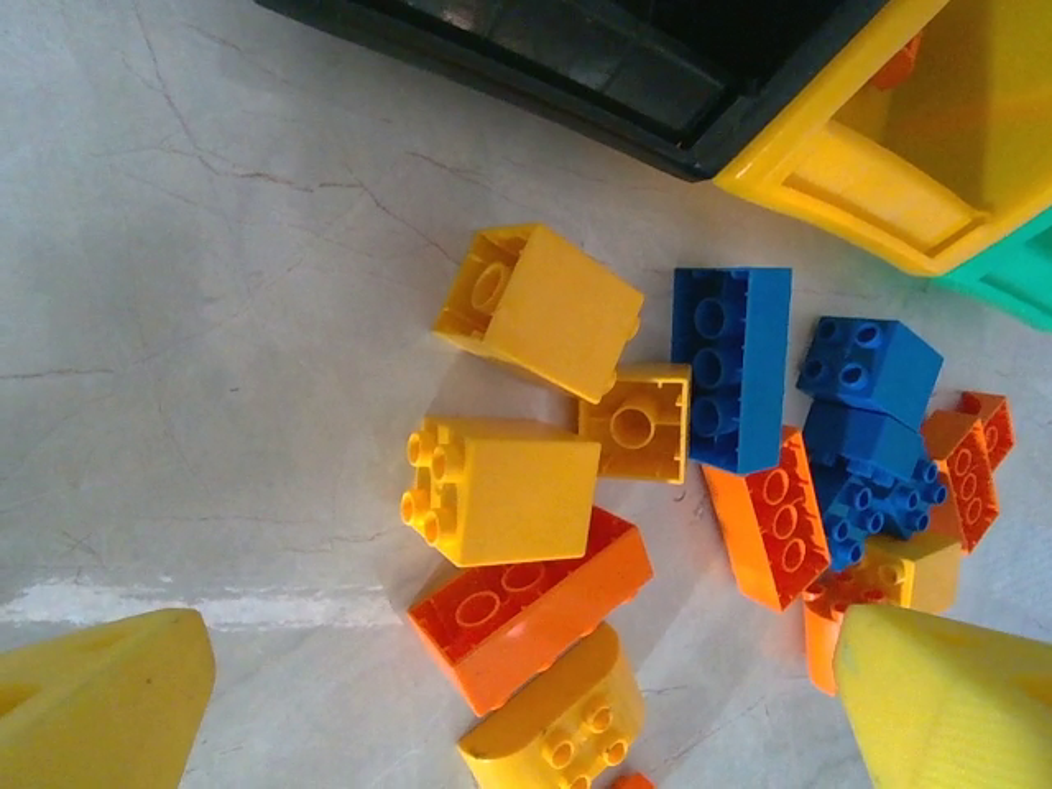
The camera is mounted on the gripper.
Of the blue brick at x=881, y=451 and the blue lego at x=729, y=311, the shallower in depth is the blue lego.
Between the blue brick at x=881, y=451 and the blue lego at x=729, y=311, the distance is 9 cm.
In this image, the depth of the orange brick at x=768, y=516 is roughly 23 cm.
